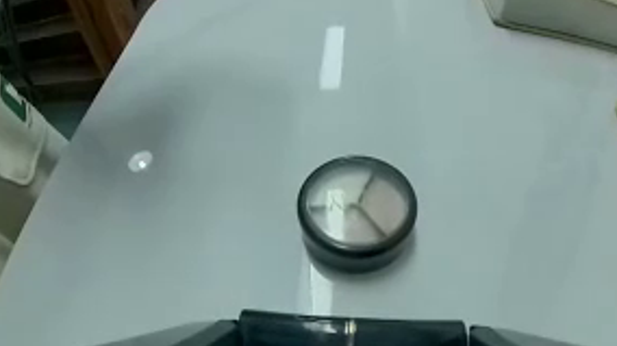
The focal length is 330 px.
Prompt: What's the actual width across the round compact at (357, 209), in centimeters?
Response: Approximately 4.7 cm

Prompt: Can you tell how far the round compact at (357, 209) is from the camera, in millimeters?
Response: Approximately 132 mm

